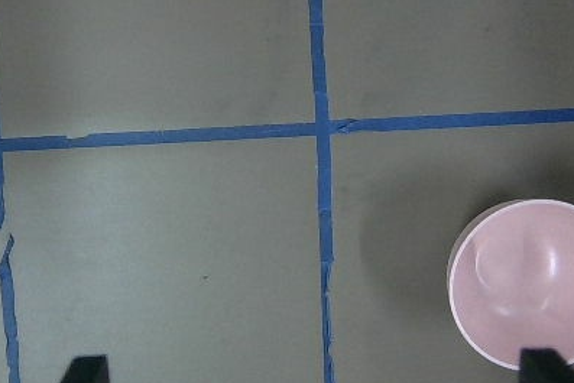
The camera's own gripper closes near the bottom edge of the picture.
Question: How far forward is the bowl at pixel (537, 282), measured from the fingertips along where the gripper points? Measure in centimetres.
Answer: 33.1 cm

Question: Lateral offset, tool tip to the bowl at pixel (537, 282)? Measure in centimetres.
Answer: 19.0 cm to the right

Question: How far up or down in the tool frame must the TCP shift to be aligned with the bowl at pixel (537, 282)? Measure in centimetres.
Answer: 9.3 cm down

